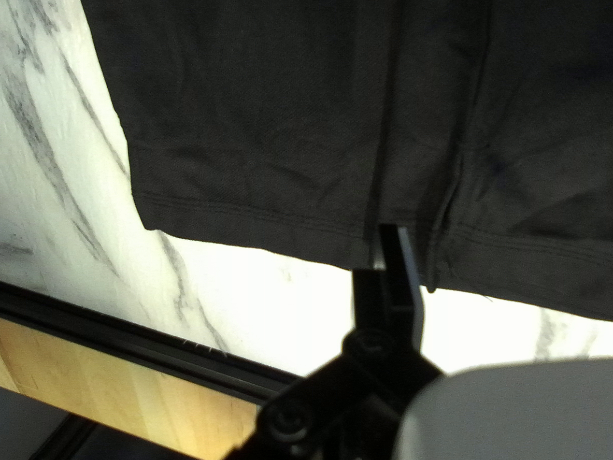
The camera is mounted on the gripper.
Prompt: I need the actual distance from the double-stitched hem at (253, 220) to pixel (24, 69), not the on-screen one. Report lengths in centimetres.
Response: ~12.3 centimetres

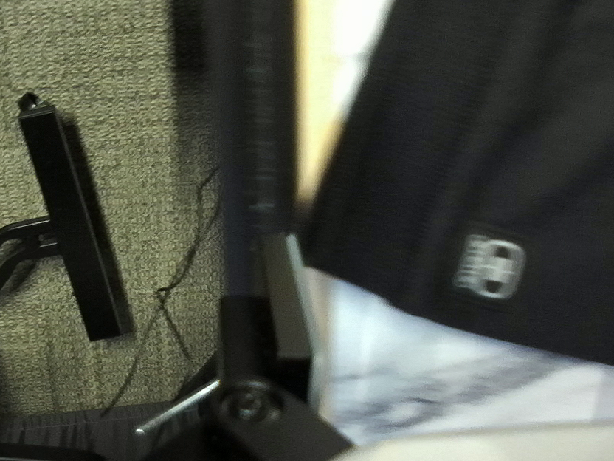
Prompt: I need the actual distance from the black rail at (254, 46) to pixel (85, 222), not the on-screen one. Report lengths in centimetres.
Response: ~91.0 centimetres

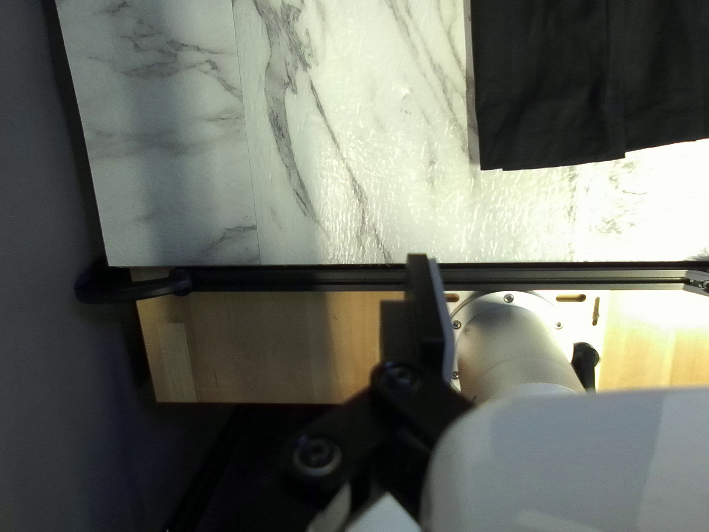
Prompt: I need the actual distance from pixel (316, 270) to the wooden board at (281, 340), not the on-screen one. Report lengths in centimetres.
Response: ~9.5 centimetres

